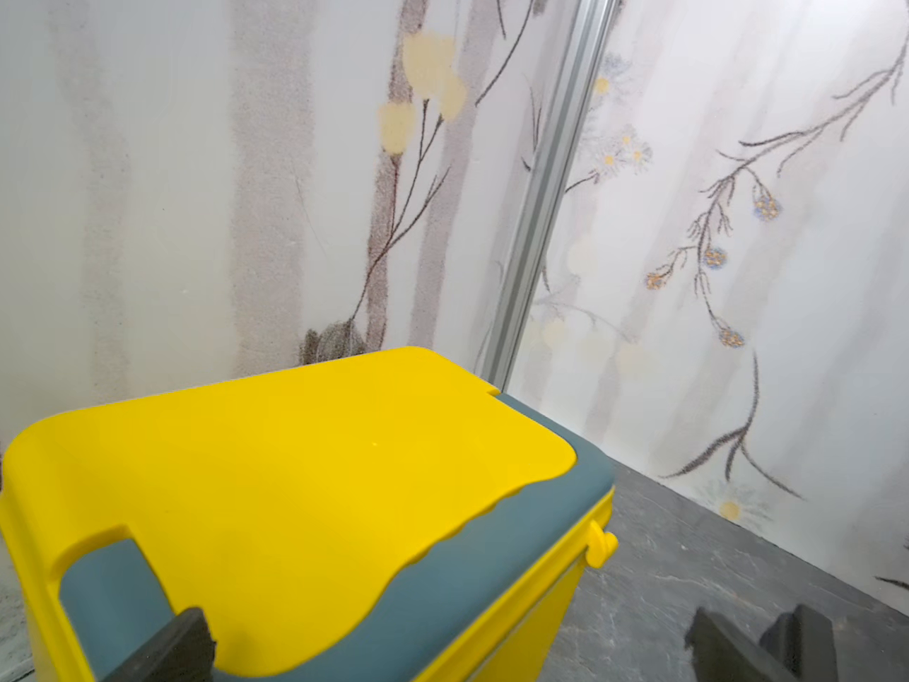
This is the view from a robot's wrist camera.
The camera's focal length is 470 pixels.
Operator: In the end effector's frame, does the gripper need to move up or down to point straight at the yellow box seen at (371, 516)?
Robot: down
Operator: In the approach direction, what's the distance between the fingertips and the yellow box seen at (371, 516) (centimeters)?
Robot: 5.3
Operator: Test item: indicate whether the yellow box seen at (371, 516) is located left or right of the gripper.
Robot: left
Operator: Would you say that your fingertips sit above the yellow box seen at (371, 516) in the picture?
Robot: no
